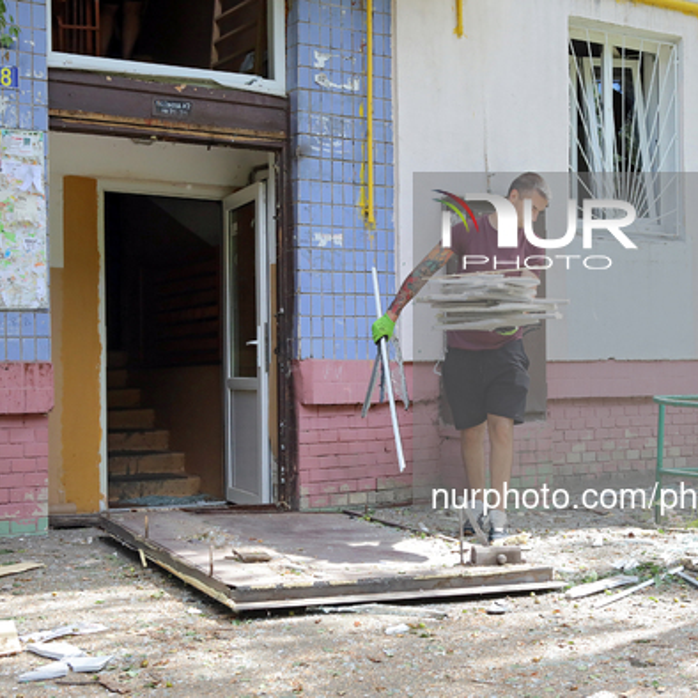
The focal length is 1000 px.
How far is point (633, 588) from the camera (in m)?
4.398
